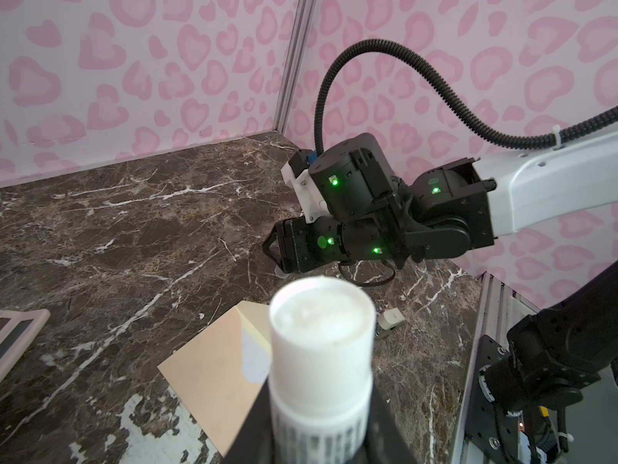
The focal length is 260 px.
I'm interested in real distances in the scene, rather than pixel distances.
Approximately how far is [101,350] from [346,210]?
1.024 feet

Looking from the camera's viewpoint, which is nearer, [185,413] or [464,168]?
[464,168]

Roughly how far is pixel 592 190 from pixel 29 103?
2.253ft

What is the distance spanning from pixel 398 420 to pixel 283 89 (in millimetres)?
793

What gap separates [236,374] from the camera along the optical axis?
1.064ft

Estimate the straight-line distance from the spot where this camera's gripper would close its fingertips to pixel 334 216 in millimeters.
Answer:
192

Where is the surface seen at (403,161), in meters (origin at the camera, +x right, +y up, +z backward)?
(0.253, 0.176, -0.685)

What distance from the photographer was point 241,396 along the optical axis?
1.017ft

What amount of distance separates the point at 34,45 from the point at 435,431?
29.51 inches

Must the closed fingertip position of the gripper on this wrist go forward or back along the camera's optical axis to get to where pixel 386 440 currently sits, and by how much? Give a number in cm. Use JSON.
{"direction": "back", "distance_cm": 3.4}

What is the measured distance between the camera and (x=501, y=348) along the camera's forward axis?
0.472 m

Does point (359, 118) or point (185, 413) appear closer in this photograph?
point (185, 413)

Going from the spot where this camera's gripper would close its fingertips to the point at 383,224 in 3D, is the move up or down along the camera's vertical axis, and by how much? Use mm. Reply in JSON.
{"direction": "up", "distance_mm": 58}

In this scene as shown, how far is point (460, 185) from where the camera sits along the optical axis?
228 mm

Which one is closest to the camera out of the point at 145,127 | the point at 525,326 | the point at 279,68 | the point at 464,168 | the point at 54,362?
the point at 464,168

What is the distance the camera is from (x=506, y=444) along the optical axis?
0.356 meters

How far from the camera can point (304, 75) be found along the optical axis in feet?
2.495

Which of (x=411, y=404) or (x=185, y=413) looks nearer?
(x=185, y=413)

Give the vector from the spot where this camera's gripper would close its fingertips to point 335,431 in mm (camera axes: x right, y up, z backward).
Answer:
(4, 11, 38)

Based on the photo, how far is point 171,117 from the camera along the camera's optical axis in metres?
0.580

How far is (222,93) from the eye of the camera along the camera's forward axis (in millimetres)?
643

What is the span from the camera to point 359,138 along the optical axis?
0.247 meters

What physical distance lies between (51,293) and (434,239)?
0.441 m

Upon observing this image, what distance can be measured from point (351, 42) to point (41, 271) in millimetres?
737

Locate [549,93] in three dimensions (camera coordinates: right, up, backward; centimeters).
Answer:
(46.2, 24.9, -48.3)

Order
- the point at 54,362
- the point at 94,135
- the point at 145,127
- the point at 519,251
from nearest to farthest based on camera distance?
1. the point at 54,362
2. the point at 94,135
3. the point at 145,127
4. the point at 519,251

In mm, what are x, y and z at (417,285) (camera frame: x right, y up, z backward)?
(228, -104, -537)
